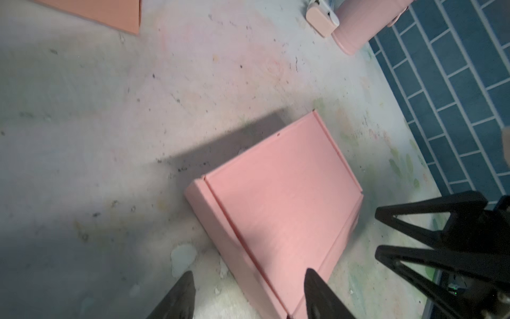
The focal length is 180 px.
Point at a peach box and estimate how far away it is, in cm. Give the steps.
Pixel: (277, 204)
Edges: (248, 149), (327, 280)
Apparent size = √((327 - 248)² + (280 - 149)²) = 153 px
Actual size ≈ 11.7 cm
Distance = focal length · actual size / apparent size = 180 · 11.7 / 153 = 13.8 cm
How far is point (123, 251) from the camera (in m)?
0.12
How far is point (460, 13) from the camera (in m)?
0.42
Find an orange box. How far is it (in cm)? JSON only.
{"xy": [119, 13], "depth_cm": 14.3}
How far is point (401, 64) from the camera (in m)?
0.52
